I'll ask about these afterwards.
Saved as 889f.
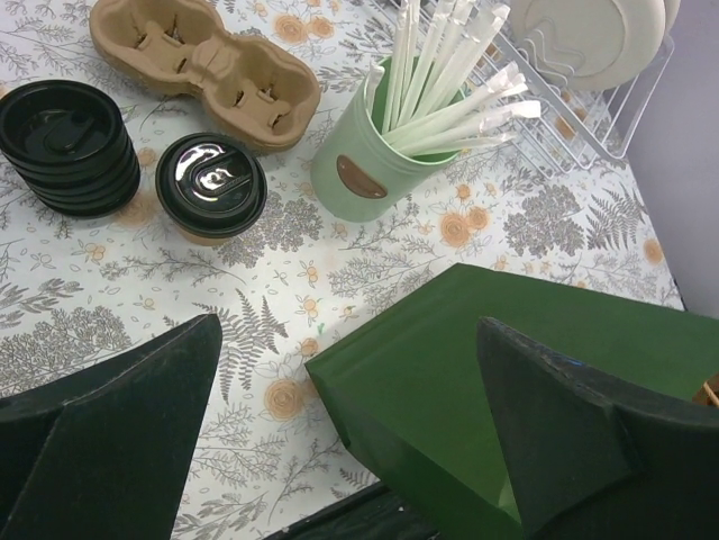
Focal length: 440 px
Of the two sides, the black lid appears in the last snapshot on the left.
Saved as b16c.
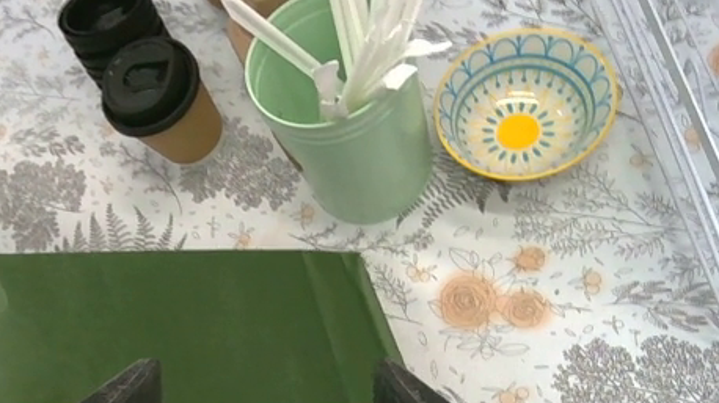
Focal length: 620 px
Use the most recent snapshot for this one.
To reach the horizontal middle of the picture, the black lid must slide right.
